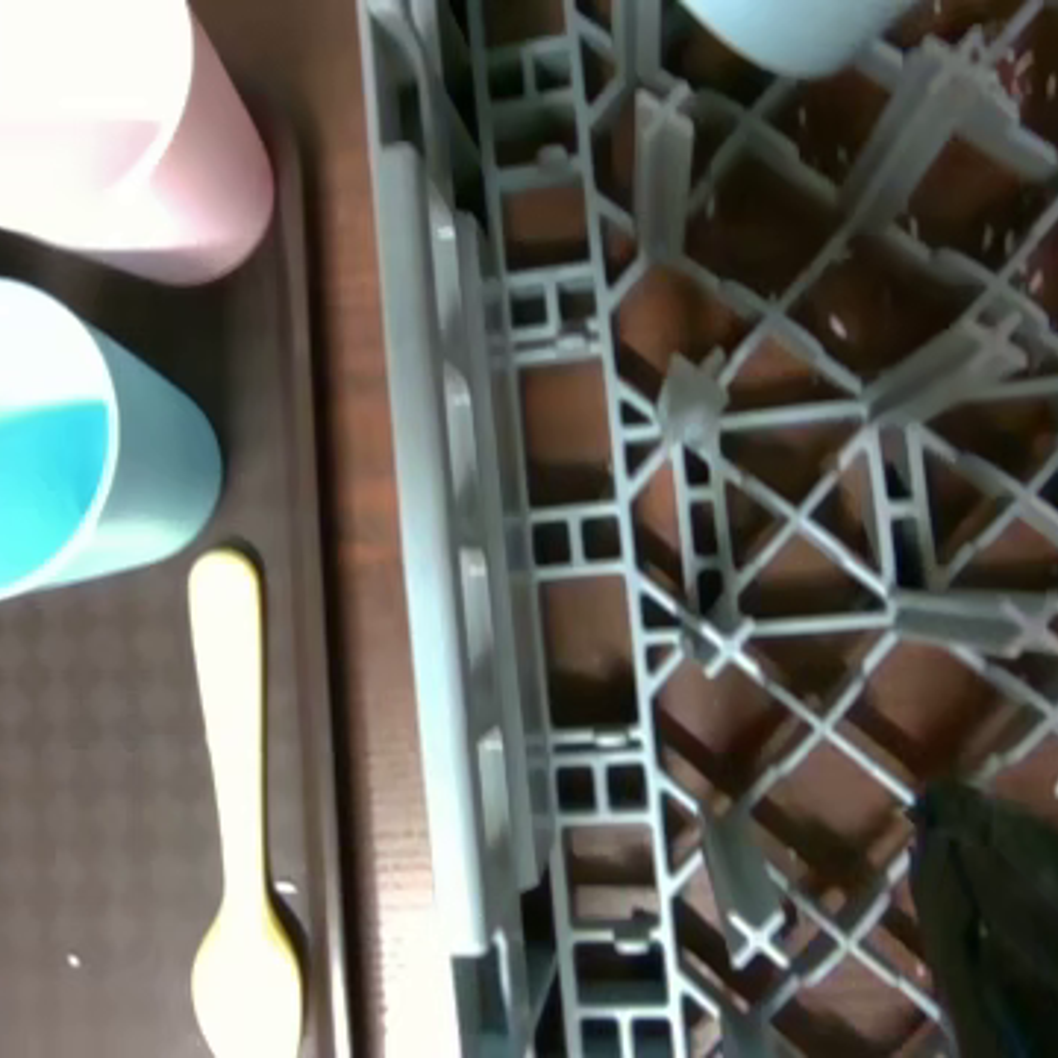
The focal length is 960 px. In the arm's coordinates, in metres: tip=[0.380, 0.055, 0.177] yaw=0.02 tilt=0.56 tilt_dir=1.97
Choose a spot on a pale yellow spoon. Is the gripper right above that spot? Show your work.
Pale yellow spoon: at (245, 971)
Going straight down, the gripper lands at: (566, 700)
Offset right in the image ≈ -0.094 m
Offset up in the image ≈ -0.082 m
Image right, in the arm's axes = (cos(yaw), sin(yaw)) = (cos(0.02), sin(0.02)) = (1.000, 0.020)
Image up, in the arm's axes = (-sin(yaw), cos(yaw)) = (-0.020, 1.000)
Move = offset right × image right + offset up × image up = -0.094 × (1.000, 0.020) + (-0.082) × (-0.020, 1.000) = (-0.092, -0.084) m
Target = tip + move = (0.380, 0.055) + (-0.092, -0.084) = (0.288, -0.029) m
Distance to move = √((-0.092)² + (-0.084)²) = 0.125 m
Lined up (within 0.02 m)? 0.125 ≥ 0.02, so no
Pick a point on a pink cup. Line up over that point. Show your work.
Pink cup: at (83, 130)
Going straight down, the gripper lands at: (566, 700)
Offset right in the image ≈ -0.132 m
Offset up in the image ≈ 0.160 m
Image right, in the arm's axes = (cos(yaw), sin(yaw)) = (cos(0.02), sin(0.02)) = (1.000, 0.020)
Image up, in the arm's axes = (-sin(yaw), cos(yaw)) = (-0.020, 1.000)
Move = offset right × image right + offset up × image up = -0.132 × (1.000, 0.020) + 0.160 × (-0.020, 1.000) = (-0.135, 0.157) m
Target = tip + move = (0.380, 0.055) + (-0.135, 0.157) = (0.245, 0.212) m
Distance to move = √((-0.135)² + 0.157²) = 0.207 m
Lined up to begin with (within 0.02 m)? 0.207 ≥ 0.02, so no
